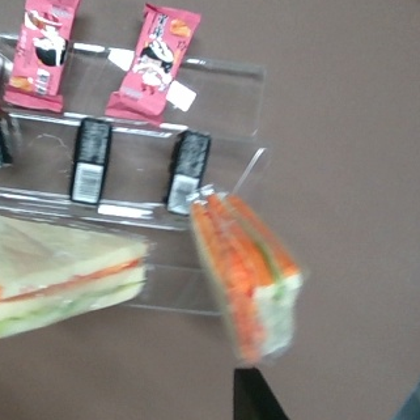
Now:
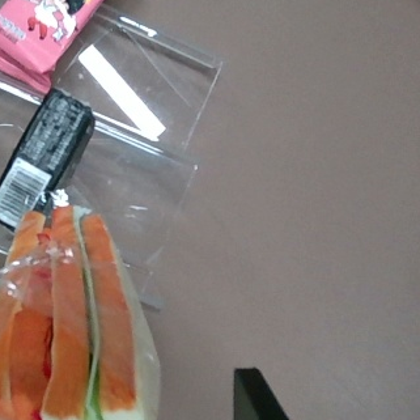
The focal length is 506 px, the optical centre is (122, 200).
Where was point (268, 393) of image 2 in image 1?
on the gripper
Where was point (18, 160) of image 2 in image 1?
[177, 176]
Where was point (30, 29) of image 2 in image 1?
[144, 90]
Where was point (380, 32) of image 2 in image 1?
[369, 11]
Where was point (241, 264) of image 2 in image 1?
[312, 200]
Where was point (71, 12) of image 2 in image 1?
[166, 71]
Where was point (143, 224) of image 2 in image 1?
[238, 191]
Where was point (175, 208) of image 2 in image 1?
[257, 174]
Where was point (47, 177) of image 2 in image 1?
[196, 180]
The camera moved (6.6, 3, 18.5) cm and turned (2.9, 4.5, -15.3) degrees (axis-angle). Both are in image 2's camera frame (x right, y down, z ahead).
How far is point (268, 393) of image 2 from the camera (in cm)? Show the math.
Match in image 1: it moves with the camera, so can't triangulate
Estimated depth ≈ 12.2 cm
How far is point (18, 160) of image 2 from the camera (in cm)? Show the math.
Match in image 1: (177, 176)
Lens distortion: small
Corrected for the turn = (177, 176) rotated by (-2.9, -4.5, 15.3) degrees = (138, 211)
Parallax in x = 138 - 18 = 120 px
Pixels from centre = 138 - 122 = 16 px
Depth = (focal length × move right - pixels from centre × move ahead) / parallax = (506 × 6.6 - 16 × 18.5) / 120 = (3339.6 - 296) / 120 = 3043.6 / 120 = 25.4 cm
